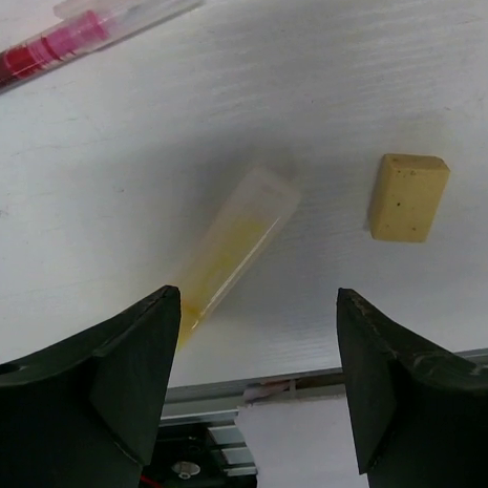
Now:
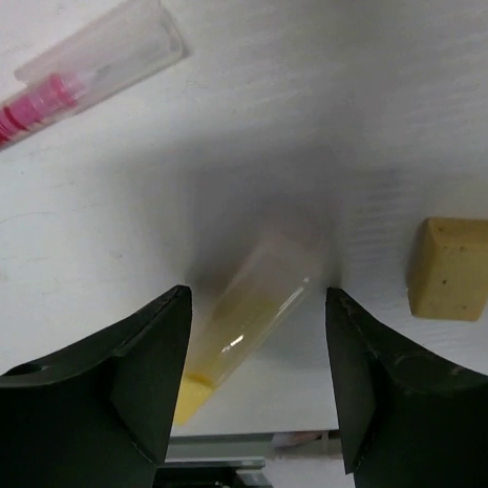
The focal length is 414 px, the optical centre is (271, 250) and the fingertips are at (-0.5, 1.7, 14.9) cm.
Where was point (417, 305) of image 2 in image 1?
[376, 228]
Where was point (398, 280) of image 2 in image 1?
[361, 210]
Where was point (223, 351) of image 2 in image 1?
[211, 279]
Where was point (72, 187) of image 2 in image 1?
[86, 121]
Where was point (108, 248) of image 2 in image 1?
[112, 182]
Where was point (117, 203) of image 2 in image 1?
[125, 137]
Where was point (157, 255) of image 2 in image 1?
[158, 189]
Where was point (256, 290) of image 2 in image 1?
[245, 214]
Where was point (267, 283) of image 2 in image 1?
[254, 207]
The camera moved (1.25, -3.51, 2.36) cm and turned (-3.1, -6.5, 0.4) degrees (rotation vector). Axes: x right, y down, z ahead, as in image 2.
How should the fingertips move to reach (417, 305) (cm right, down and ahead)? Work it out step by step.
Same point in image 1: (376, 228)
Lens distortion: small
With the camera's turn undone = (376, 228) rotated by (3.1, 6.5, -0.4) degrees = (428, 203)
Parallax in y = 203 - 305 = -102 px
Pixels from centre = 203 - 250 = -47 px
Depth = (focal length * move down - pixels from centre * move ahead) / parallax = (414 * (-3.51) - (-47) * 2.36) / (-102) = (-1453.14 - (-110.92)) / (-102) = -1342.22 / (-102) = 13.2 cm
Right of the camera = (x - centre x) * depth / focal length = (417 - 271) * 13.2 / 414 = 4.7 cm
Down from the camera = (y - centre y) * depth / focal length = (305 - 250) * 13.2 / 414 = 1.8 cm
Offset = (right, down, depth) - fingertips = (4.7, 1.8, 13.2) - (-0.5, 1.7, 14.9) = (5.2, 0.1, -1.7) cm
Between the fingers? no
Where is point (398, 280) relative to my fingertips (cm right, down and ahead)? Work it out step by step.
Same point in image 1: (361, 210)
Lens distortion: small
With the camera's turn undone = (361, 210) rotated by (3.1, 6.5, -0.4) degrees = (412, 185)
Parallax in y = 185 - 280 = -95 px
Pixels from centre = 185 - 250 = -65 px
Depth = (focal length * move down - pixels from centre * move ahead) / parallax = (414 * (-3.51) - (-65) * 2.36) / (-95) = (-1453.14 - (-153.4)) / (-95) = -1299.74 / (-95) = 13.7 cm
Right of the camera = (x - centre x) * depth / focal length = (398 - 271) * 13.7 / 414 = 4.2 cm
Down from the camera = (y - centre y) * depth / focal length = (280 - 250) * 13.7 / 414 = 1.0 cm
Offset = (right, down, depth) - fingertips = (4.2, 1.0, 13.7) - (-0.5, 1.7, 14.9) = (4.7, -0.7, -1.2) cm
Between the fingers? maybe
